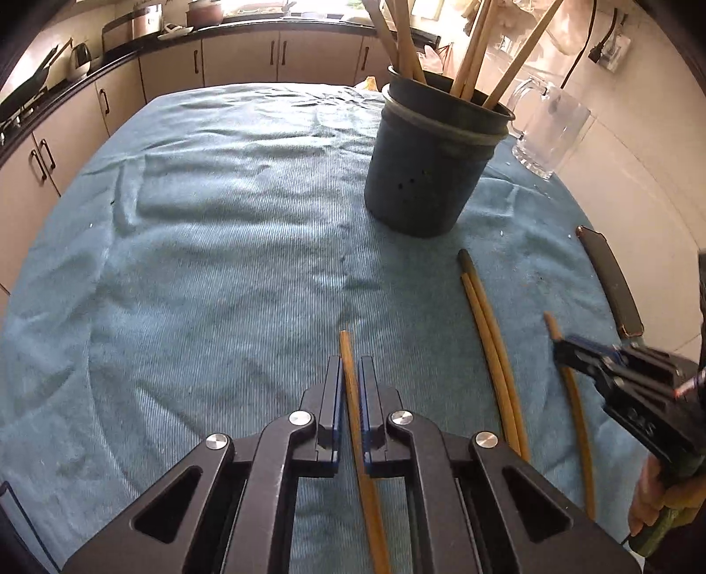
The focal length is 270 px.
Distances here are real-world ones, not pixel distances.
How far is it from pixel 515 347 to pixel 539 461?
0.082 m

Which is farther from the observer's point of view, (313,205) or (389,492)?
(313,205)

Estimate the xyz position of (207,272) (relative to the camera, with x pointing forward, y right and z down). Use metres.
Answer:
(0.143, -0.084, -0.013)

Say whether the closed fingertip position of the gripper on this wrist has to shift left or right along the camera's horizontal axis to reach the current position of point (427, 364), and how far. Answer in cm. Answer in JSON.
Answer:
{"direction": "right", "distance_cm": 4.2}

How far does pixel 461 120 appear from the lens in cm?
11.0

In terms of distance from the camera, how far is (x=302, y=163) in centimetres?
21.1

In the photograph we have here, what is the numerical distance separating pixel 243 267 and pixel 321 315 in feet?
0.179

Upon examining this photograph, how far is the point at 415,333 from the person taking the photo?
5.90 inches

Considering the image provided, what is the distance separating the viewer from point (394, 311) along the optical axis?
0.505 ft

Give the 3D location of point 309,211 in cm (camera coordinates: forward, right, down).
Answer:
(18.3, -2.9, -5.8)

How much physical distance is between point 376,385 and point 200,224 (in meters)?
0.151

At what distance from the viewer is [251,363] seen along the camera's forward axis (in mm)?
125

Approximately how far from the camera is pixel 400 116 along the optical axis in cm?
12.4

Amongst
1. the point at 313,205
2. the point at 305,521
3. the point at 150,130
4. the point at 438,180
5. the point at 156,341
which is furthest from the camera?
the point at 150,130

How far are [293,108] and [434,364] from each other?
318 mm

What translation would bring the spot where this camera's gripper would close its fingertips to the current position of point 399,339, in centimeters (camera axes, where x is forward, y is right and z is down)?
(1.6, 2.7, -1.0)

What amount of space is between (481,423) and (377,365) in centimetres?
7.1

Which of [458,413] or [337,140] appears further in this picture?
[337,140]

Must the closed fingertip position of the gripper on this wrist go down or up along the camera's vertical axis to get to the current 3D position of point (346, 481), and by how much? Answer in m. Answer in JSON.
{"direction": "down", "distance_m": 0.052}

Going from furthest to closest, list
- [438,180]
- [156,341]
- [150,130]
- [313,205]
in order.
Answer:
[150,130] > [313,205] > [438,180] > [156,341]

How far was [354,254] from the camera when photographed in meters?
0.169

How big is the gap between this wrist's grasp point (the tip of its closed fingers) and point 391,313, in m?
0.040

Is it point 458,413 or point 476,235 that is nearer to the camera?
point 458,413

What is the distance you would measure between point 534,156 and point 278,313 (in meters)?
0.439

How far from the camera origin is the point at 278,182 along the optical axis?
7.55 inches

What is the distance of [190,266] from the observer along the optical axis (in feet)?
0.469

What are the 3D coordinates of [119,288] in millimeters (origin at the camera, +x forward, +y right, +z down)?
(124, -146, -3)
